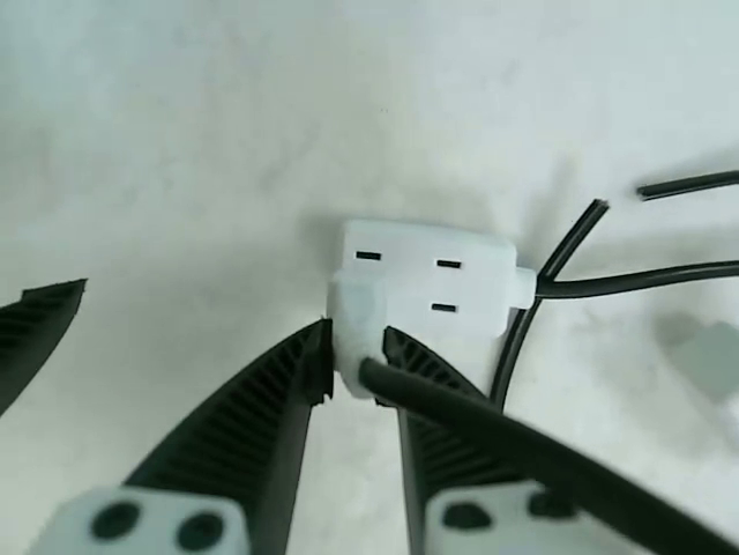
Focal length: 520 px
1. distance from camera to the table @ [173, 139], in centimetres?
The camera is 14.9cm from the table @ [173, 139].
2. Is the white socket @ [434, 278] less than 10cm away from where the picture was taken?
no
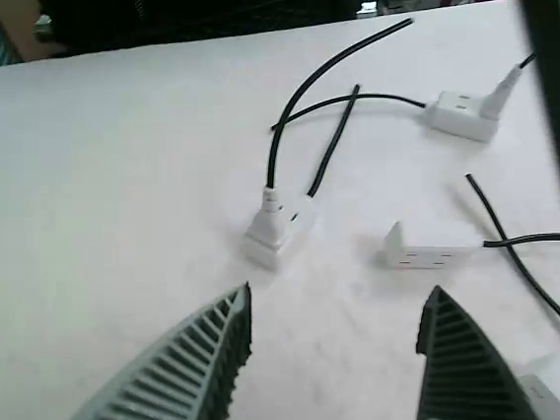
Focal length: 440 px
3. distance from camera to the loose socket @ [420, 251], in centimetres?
The camera is 30.3cm from the loose socket @ [420, 251].
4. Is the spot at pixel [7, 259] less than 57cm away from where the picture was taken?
yes
